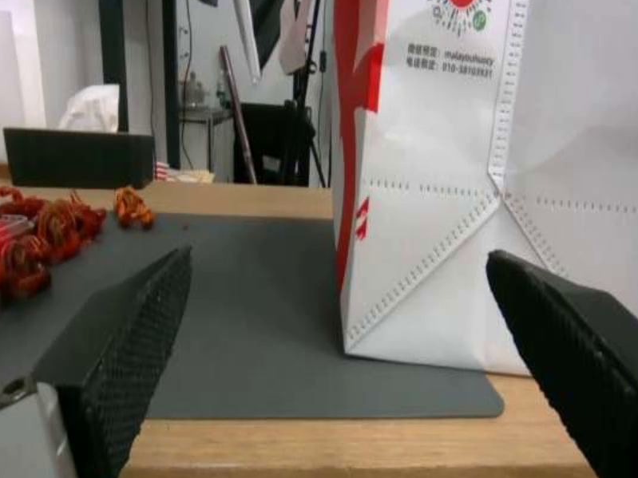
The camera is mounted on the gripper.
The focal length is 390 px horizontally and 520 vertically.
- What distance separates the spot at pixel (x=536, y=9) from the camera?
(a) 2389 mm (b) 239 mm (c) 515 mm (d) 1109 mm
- (b) 239 mm
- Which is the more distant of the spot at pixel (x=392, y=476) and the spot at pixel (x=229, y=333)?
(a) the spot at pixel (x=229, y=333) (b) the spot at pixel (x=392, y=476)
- (a) the spot at pixel (x=229, y=333)
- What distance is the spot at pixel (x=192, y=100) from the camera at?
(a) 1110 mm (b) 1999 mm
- (b) 1999 mm
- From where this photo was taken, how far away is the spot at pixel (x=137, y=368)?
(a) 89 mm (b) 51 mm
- (a) 89 mm
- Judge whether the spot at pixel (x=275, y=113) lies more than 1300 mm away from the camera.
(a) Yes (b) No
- (a) Yes
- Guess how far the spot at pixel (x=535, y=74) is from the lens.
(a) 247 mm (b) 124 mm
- (a) 247 mm
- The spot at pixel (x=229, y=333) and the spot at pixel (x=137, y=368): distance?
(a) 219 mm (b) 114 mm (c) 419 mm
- (a) 219 mm
